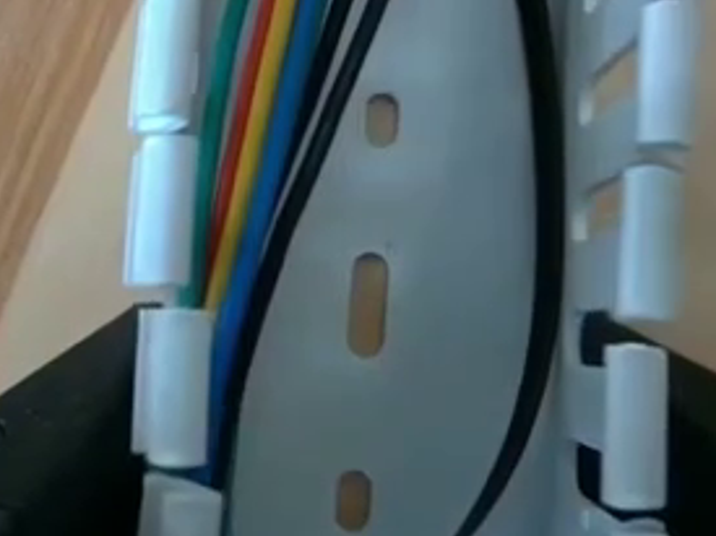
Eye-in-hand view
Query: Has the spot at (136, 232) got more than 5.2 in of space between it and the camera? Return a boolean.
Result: False
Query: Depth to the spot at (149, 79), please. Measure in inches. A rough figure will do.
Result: About 3 in
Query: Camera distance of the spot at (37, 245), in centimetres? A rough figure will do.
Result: About 10 cm
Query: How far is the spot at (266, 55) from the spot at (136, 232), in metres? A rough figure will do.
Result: About 0.03 m
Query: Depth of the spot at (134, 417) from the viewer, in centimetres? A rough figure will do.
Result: About 8 cm
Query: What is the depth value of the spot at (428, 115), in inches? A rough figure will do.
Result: About 4 in
